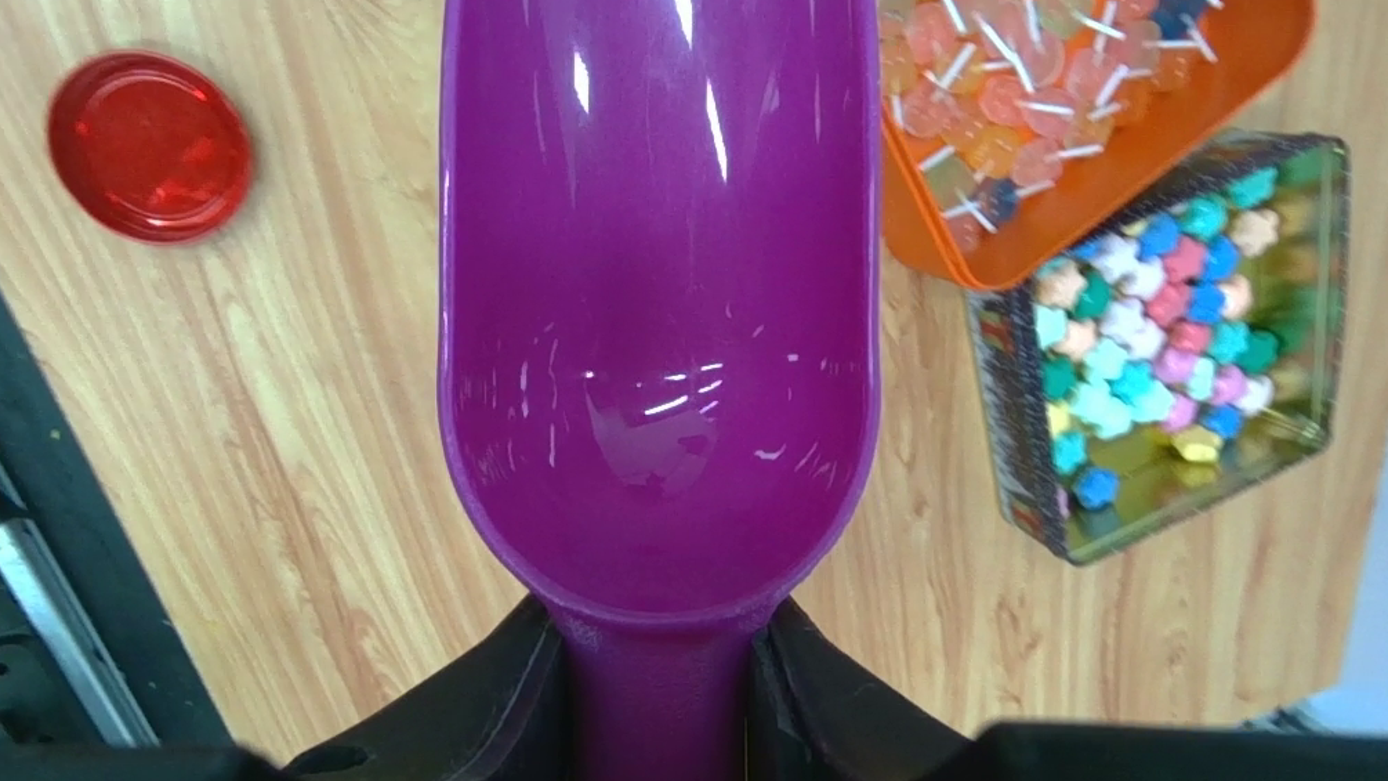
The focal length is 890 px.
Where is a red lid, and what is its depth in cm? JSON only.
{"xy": [148, 140], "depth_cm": 31.7}
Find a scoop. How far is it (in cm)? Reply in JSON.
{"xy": [663, 165], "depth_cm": 10.8}
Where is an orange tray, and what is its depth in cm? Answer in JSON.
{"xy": [1258, 29], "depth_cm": 38.4}
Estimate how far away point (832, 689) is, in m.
0.092
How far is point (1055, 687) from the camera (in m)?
0.573
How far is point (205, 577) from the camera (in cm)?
39.0
